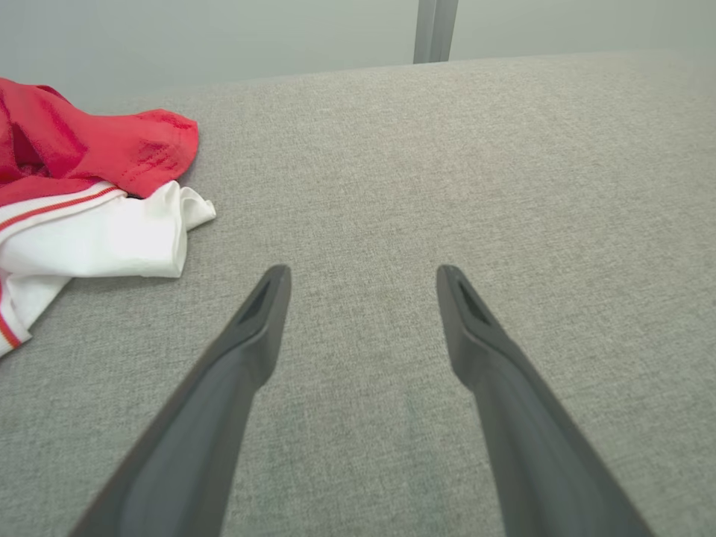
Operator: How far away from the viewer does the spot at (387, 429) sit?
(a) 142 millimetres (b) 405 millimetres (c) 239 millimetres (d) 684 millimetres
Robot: (a)
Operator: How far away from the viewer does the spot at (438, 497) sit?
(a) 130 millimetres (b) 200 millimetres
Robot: (a)
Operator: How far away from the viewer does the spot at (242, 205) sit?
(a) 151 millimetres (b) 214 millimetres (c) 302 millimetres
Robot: (b)
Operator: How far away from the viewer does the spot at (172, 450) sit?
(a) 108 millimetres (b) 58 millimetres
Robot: (b)
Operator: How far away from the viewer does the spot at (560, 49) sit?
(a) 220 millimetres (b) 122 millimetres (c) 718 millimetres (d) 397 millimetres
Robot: (c)
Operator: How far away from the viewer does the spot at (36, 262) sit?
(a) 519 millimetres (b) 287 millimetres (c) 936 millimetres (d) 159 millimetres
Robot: (d)
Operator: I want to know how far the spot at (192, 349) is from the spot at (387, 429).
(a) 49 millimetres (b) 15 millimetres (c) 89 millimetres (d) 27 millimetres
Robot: (c)
